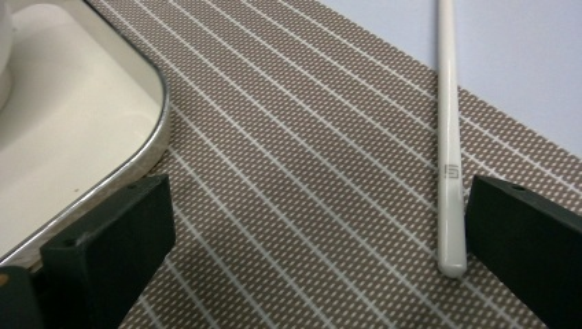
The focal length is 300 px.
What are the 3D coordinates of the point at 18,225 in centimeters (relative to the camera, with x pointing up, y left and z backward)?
(-2.2, 10.0, -10.8)

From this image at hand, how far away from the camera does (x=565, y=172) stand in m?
0.104

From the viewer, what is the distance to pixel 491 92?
0.396 ft

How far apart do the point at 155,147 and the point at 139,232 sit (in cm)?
4.4

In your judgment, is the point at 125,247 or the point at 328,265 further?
the point at 328,265

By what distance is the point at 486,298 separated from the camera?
8.9 cm

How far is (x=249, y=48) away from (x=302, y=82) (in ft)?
0.109

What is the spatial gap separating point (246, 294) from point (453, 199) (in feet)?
0.242

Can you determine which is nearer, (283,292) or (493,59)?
(283,292)

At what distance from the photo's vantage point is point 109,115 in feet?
0.415

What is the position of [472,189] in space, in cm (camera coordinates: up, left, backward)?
(-0.7, -5.0, -8.2)

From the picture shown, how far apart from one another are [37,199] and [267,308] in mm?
96

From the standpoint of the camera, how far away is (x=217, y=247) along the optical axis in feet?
0.333

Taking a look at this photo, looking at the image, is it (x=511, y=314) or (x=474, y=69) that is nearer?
(x=511, y=314)

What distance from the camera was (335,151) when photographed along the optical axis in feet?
0.372

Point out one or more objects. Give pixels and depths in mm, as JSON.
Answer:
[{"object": "lone white chopstick", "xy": [450, 137], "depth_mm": 110}, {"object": "striped placemat", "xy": [288, 158], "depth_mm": 114}]

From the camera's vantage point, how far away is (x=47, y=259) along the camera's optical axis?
2.05 inches

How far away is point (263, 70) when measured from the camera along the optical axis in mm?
133
